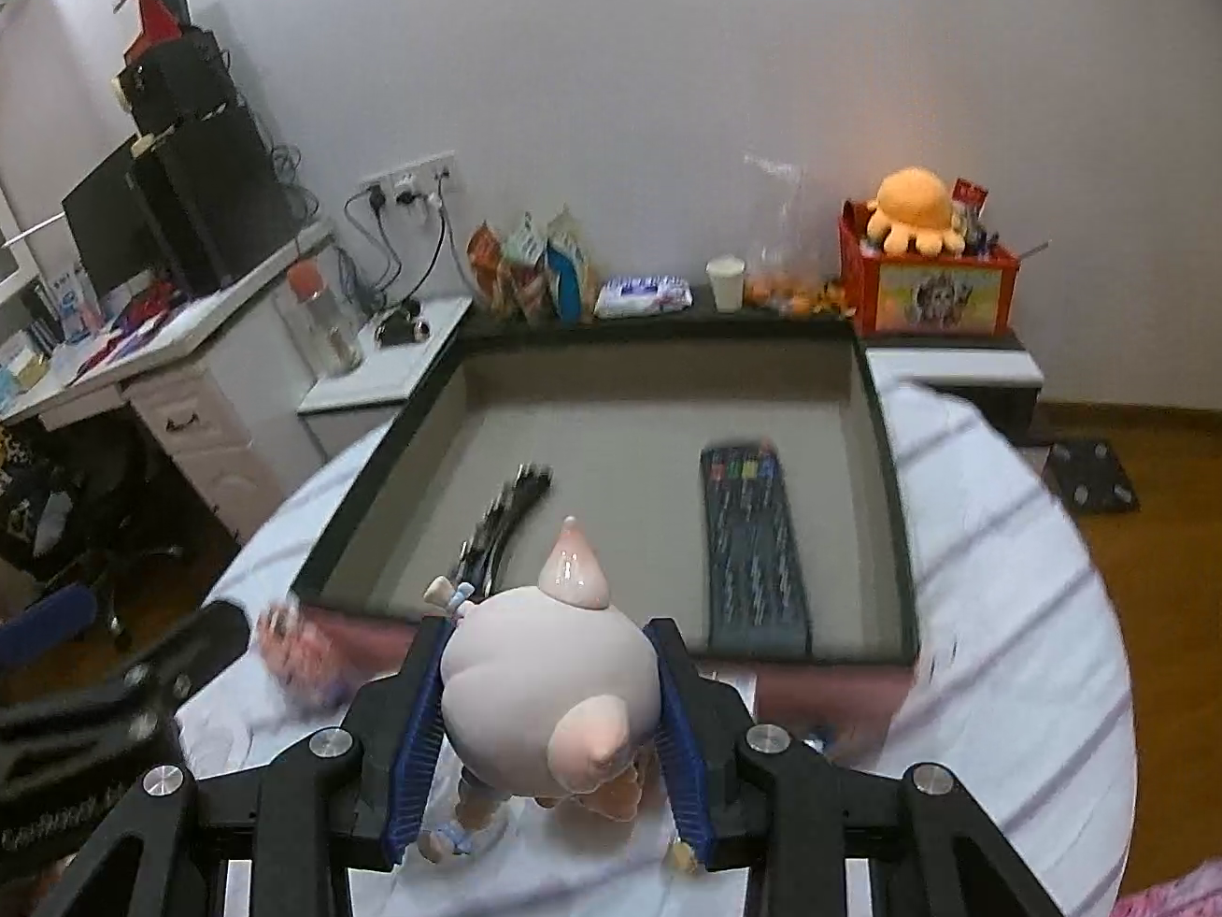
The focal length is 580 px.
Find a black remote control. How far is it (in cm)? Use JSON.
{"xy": [760, 610], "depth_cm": 23.6}
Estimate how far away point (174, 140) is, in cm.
80.8
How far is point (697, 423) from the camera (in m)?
0.361
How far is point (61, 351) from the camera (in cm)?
151.2
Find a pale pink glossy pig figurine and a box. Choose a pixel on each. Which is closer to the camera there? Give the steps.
Pale pink glossy pig figurine: pixel (547, 669), depth ≈ 8.7 cm
Box: pixel (900, 294), depth ≈ 83.1 cm
Compare the depths: 8.7 < 83.1
Closer to the camera: pale pink glossy pig figurine
